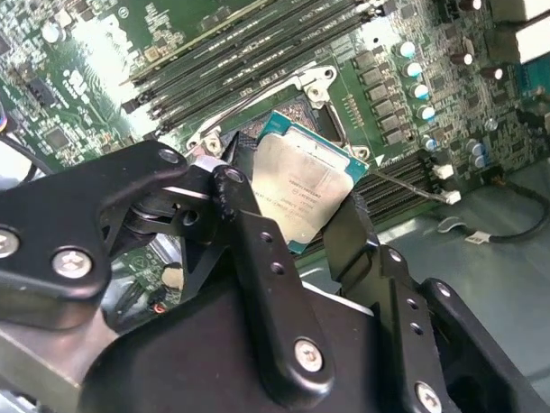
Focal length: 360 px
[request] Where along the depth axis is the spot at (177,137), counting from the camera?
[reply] ~22.7 centimetres.
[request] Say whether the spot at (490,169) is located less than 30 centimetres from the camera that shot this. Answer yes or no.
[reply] Yes.
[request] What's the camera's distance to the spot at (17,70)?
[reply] ~20.5 centimetres.
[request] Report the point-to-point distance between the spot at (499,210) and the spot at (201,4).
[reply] ~22.0 centimetres.
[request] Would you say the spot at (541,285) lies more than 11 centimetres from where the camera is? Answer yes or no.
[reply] Yes.
